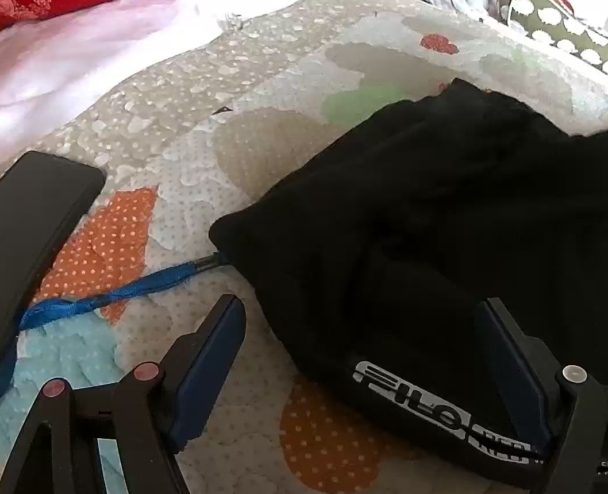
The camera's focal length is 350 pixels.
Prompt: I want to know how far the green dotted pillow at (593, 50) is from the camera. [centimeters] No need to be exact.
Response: 39cm

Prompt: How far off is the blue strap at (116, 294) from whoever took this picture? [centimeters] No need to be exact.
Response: 13cm

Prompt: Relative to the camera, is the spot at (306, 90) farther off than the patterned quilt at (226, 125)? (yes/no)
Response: Yes

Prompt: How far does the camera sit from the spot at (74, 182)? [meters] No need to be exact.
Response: 0.17m

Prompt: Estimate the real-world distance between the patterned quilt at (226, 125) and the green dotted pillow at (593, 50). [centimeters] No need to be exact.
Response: 63cm

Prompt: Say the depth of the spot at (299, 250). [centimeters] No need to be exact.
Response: 13cm

